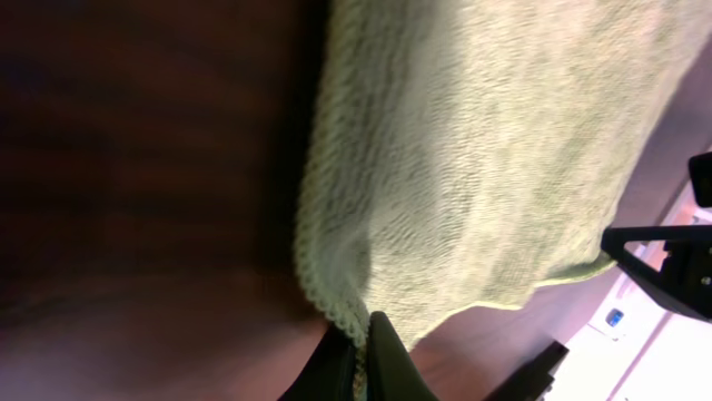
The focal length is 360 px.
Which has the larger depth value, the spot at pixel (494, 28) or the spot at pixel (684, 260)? The spot at pixel (684, 260)
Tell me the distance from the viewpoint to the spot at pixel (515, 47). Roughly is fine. Approx. 0.10 m
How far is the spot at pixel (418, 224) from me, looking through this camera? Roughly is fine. Approx. 0.10 m
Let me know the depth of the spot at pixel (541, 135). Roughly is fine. Approx. 0.14 m
